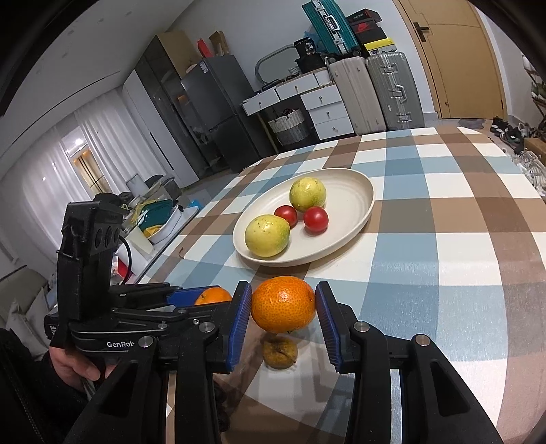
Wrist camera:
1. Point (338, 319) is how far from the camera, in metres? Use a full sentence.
The estimated depth of point (338, 319) from the camera is 0.083 m.
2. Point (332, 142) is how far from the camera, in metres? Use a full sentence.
The estimated depth of point (332, 142) from the camera is 0.507 m.
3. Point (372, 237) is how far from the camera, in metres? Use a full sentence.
The estimated depth of point (372, 237) from the camera is 0.211 m.
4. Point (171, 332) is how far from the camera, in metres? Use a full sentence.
The estimated depth of point (171, 332) from the camera is 0.113 m.
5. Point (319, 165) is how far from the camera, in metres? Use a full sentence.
The estimated depth of point (319, 165) from the camera is 0.421 m.
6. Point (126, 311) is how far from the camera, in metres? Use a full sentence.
The estimated depth of point (126, 311) from the camera is 0.115 m.
